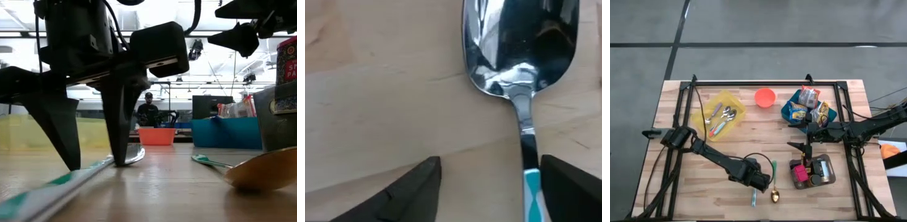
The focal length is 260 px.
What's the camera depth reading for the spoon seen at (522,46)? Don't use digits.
nine centimetres
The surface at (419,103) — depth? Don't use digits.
ten centimetres
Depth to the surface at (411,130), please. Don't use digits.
ten centimetres
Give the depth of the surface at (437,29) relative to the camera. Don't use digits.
nine centimetres
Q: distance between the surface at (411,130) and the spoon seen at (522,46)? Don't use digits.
five centimetres
